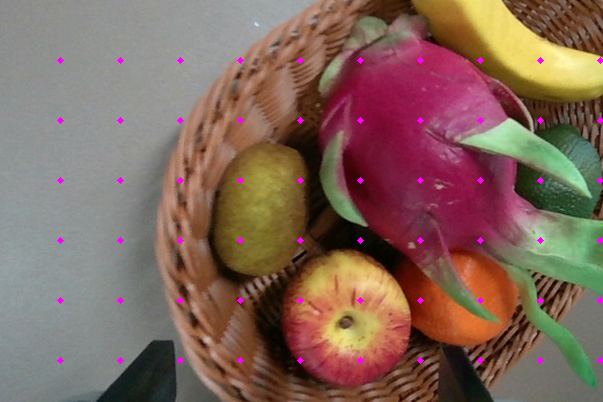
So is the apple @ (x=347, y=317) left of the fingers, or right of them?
Right.

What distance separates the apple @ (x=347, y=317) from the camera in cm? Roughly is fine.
23 centimeters.

